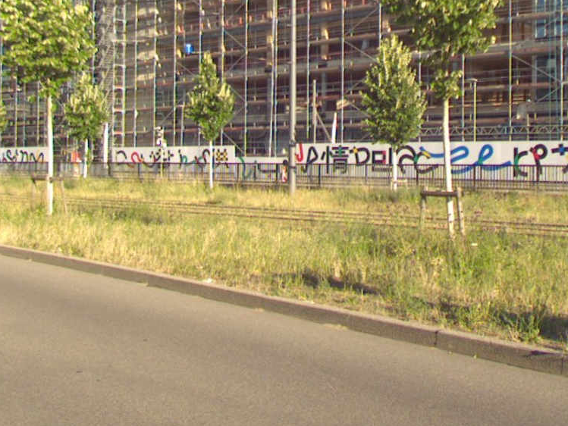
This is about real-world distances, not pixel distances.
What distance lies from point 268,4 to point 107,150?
23147mm

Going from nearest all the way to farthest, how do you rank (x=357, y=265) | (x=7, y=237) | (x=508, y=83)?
(x=357, y=265), (x=7, y=237), (x=508, y=83)

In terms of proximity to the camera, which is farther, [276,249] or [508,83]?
[508,83]

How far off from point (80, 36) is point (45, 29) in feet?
2.66

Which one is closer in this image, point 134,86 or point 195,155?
point 195,155

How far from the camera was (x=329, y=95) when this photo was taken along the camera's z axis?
65.6 meters

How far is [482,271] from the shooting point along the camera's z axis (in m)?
8.63

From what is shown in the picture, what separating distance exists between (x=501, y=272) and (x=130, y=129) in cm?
6400

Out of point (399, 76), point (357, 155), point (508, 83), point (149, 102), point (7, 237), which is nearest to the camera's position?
point (7, 237)

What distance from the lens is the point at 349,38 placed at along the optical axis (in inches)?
2093

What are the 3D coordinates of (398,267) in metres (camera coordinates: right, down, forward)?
(1.34, 0.61, 8.95)

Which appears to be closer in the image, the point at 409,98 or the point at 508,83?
the point at 409,98

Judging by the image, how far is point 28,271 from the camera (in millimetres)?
10100

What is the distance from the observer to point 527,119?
1741 inches

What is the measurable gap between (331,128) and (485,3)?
139ft

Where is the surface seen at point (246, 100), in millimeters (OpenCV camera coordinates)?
(-3227, -9537, 65318)

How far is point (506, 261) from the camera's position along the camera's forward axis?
8508 millimetres

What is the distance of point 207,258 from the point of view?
34.4ft

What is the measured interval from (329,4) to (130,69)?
18.7 meters

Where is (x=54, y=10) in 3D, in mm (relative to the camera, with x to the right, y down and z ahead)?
(-4992, -4277, 16142)

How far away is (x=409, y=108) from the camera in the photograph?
27.8 metres

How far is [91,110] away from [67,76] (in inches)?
946

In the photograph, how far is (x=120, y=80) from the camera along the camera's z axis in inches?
2790
